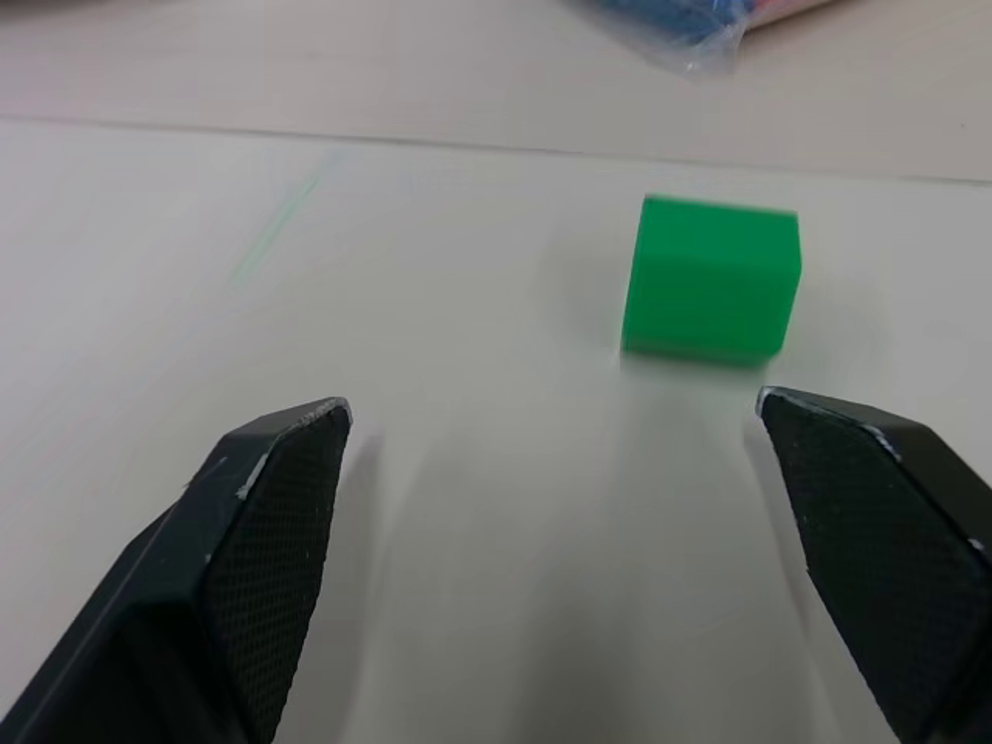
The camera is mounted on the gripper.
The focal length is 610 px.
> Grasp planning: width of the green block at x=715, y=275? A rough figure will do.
3 cm
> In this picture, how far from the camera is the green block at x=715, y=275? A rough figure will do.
11 cm
